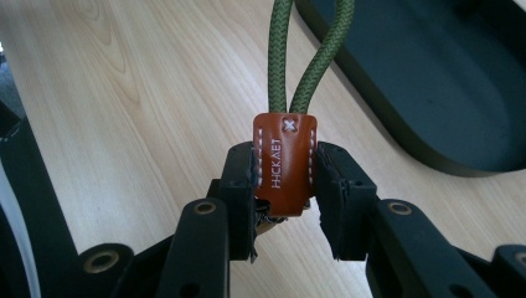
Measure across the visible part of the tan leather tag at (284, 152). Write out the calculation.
Actual span: about 3.3 cm
Endpoints: (284, 113), (284, 216)
Apparent span = 216 - 113 = 103 px
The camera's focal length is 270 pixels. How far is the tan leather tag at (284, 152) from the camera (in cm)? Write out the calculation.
Depth = focal length * actual span / apparent span = 270 * 3.3 / 103 = 8.7 cm
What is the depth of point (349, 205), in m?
0.070
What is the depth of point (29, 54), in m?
0.276
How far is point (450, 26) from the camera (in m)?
0.269
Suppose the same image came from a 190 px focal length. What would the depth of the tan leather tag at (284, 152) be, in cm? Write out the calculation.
Depth = focal length * actual span / apparent span = 190 * 3.3 / 103 = 6.1 cm
